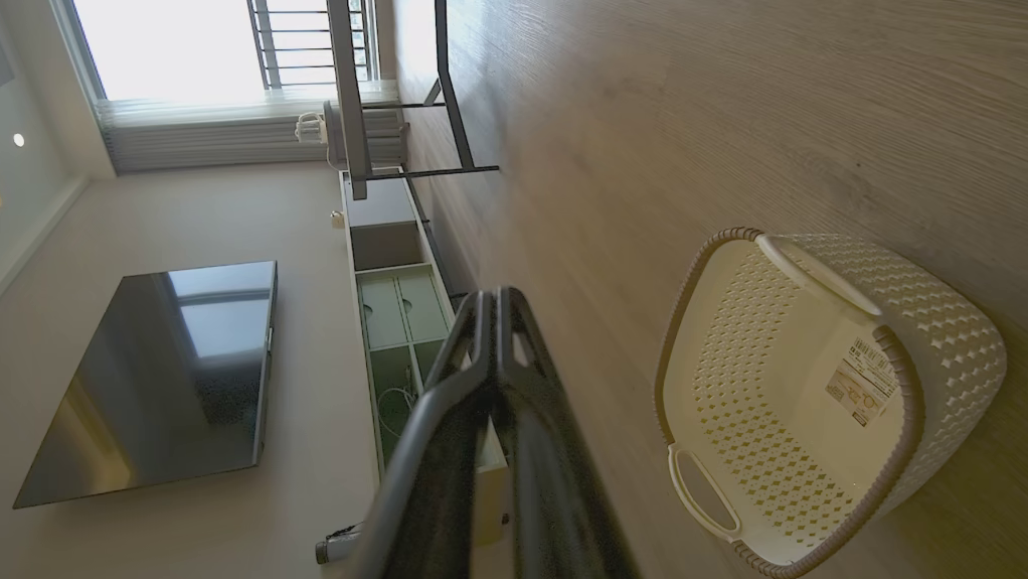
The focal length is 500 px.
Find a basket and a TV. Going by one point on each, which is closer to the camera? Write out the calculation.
Basket: at (834, 363), depth ≈ 50.1 cm
TV: at (158, 418), depth ≈ 171.9 cm
Depths: 50.1 < 171.9
Closer to the camera: basket
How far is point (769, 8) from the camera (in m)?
0.550
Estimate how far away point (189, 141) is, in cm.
338.3
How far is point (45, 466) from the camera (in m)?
1.540
